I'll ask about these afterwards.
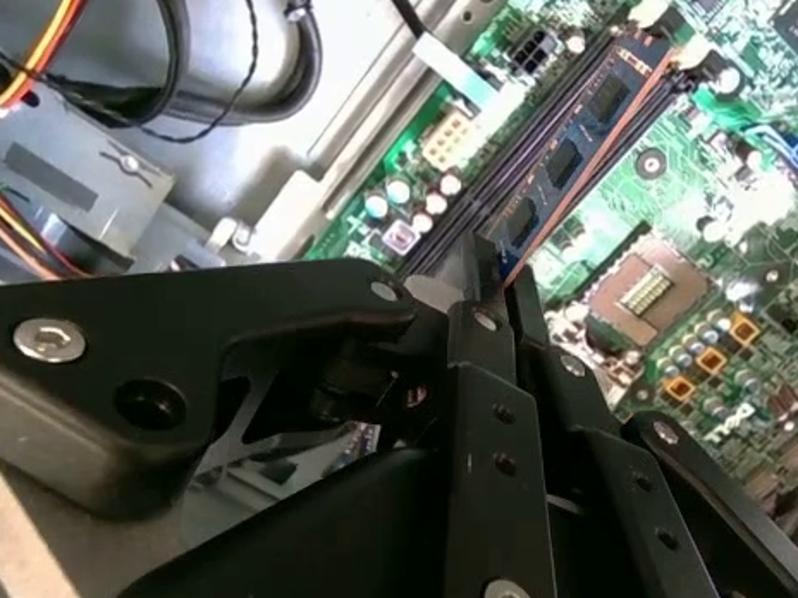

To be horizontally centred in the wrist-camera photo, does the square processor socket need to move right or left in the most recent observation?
left
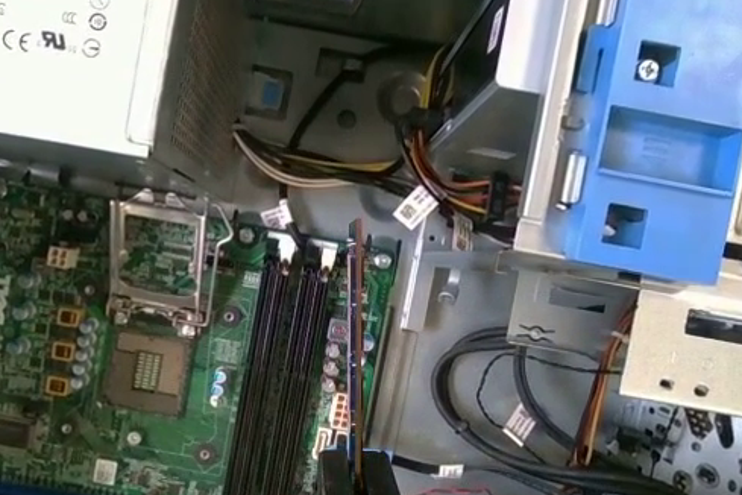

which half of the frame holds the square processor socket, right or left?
left
